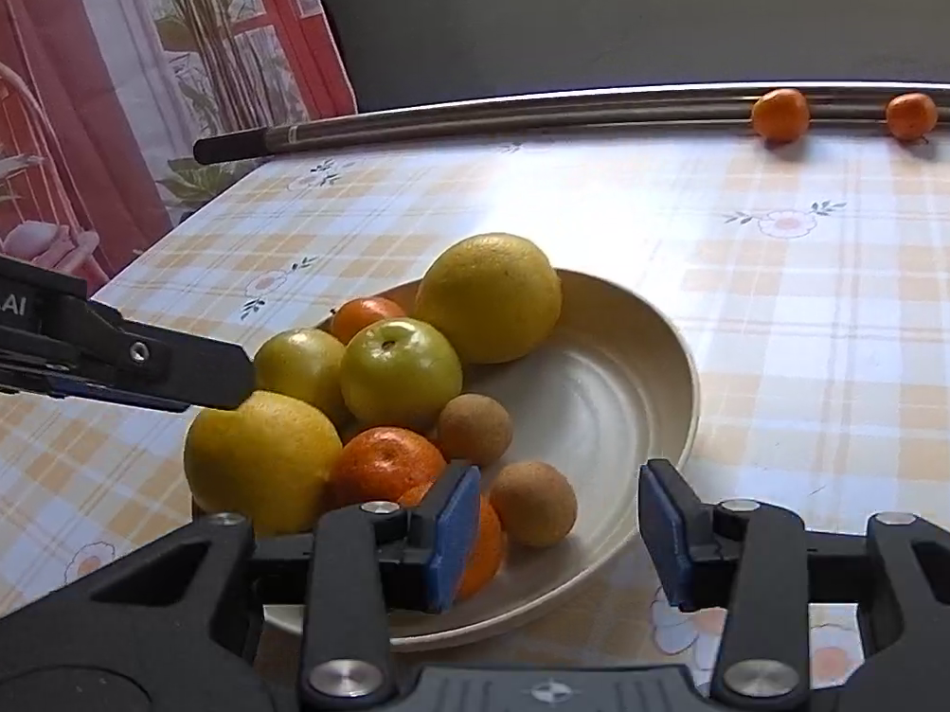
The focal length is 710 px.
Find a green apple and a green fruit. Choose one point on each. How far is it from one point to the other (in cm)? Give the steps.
Green apple: pixel (402, 370), depth: about 25.1 cm
Green fruit: pixel (296, 362), depth: about 26.4 cm
Difference in the image plane: about 4.6 cm
Depth difference = 26.4 - 25.1 = 1.3 cm
Straight-line distance = sqrt(difference in the image plane^2 + depth difference^2) = sqrt(4.6^2 + 1.3^2) = 4.8 cm
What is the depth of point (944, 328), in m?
0.26
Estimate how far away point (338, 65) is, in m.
1.06
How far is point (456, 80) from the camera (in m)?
1.65
